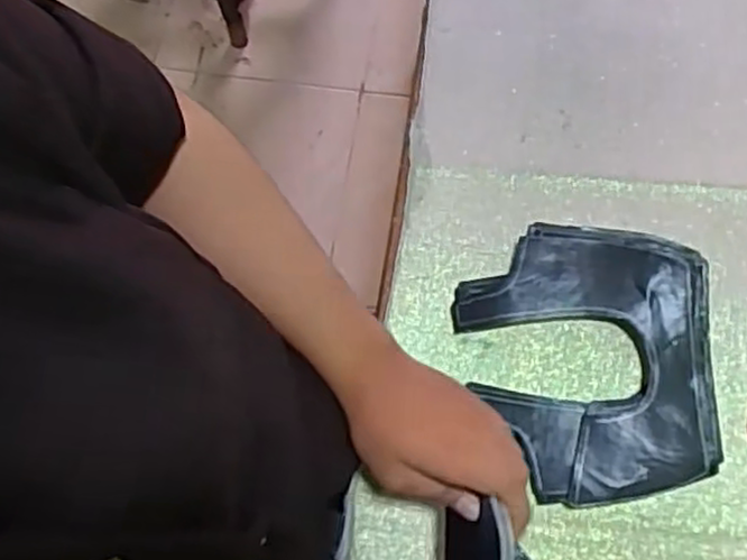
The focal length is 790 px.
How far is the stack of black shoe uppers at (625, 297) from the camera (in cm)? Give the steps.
Edge pixels: (585, 227), (585, 508)
Actual span ≈ 20.2 cm
Span in the image = 508 − 227 = 281 px
Distance = focal length × actual span ÷ span in the image = 790 × 20.2 ÷ 281 = 56.8 cm
